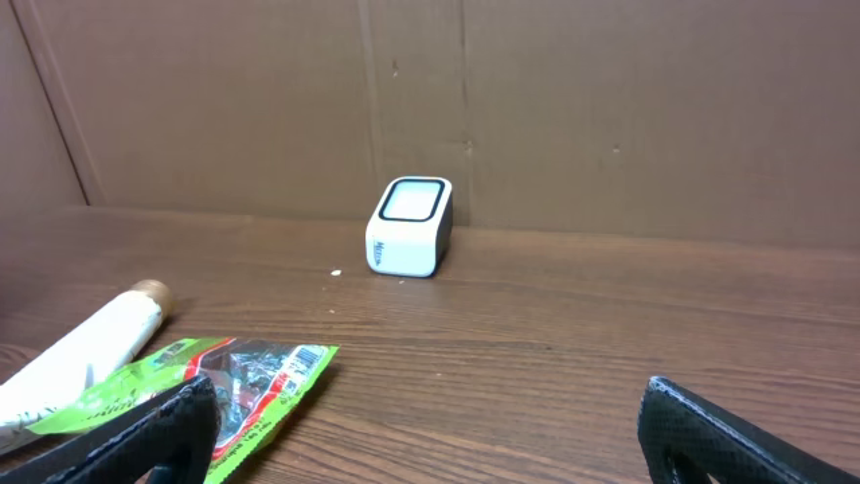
I need to know whether the green snack bag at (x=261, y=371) is less than 50 cm from the hand's fingertips.
=> Yes
